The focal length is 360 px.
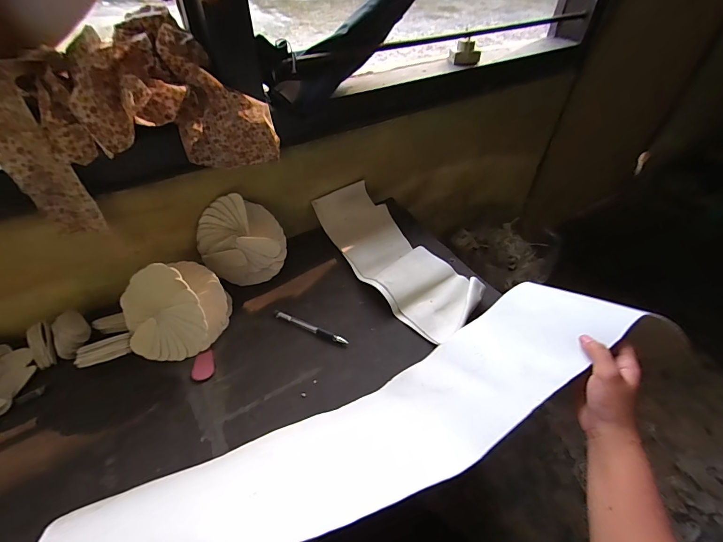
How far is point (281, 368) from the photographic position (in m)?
0.520

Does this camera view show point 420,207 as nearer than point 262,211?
No

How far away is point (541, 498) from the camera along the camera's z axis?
784mm

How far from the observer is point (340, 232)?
690 mm

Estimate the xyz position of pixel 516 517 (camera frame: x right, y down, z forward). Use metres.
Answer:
(0.327, 0.523, 0.760)

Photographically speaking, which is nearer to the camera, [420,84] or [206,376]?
[206,376]

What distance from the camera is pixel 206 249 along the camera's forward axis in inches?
23.57

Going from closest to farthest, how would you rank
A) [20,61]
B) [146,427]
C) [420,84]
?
[20,61] → [146,427] → [420,84]

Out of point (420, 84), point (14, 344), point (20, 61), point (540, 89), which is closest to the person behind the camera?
point (20, 61)

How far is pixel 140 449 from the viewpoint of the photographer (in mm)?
442

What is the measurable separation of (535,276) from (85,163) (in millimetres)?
976

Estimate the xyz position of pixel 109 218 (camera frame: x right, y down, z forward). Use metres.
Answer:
(-0.369, -0.077, 0.526)

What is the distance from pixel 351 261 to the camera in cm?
65.1

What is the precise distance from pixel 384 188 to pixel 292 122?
0.259 meters

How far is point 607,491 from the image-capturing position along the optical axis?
0.353 m

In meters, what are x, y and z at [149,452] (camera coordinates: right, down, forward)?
(-0.260, 0.222, 0.439)

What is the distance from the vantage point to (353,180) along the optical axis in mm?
722

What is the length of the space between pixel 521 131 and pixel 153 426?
3.290 feet

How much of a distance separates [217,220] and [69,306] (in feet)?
0.837

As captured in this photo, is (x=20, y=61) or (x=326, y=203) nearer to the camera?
(x=20, y=61)

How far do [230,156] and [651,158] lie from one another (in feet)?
5.776

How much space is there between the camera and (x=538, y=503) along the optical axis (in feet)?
2.551

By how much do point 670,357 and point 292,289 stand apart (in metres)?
1.113
